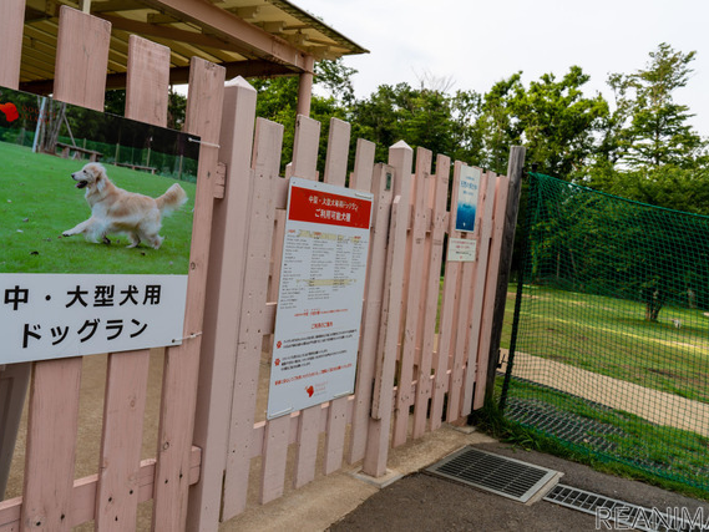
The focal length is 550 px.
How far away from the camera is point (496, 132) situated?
3232cm

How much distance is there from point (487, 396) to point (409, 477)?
4.73ft

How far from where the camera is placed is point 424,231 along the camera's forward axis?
3834 millimetres

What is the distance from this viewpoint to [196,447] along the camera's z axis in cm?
243

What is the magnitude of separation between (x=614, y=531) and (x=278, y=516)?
1.95 meters

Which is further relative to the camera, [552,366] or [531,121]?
[531,121]

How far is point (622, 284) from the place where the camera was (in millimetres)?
10371

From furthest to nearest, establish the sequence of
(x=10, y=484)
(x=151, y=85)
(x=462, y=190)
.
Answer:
(x=462, y=190)
(x=10, y=484)
(x=151, y=85)

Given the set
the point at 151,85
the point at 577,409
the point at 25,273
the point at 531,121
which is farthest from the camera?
the point at 531,121

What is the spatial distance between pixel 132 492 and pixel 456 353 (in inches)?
113

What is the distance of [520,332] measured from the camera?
10.5 metres

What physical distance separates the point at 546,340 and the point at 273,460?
848 cm

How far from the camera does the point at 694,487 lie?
12.9ft

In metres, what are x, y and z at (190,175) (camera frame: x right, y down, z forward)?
(-0.65, -0.36, 2.17)

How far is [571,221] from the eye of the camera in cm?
644

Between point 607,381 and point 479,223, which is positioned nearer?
point 479,223

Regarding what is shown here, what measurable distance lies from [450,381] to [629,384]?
13.3 feet

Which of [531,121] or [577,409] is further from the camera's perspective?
[531,121]

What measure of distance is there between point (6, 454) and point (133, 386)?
2.10 ft

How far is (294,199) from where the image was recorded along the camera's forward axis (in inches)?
107

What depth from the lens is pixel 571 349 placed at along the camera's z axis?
9.77m

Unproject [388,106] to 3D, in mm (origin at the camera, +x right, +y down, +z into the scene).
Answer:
(1768, -8404, 29258)

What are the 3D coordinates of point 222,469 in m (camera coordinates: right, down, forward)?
(-0.61, 0.93, 2.54)
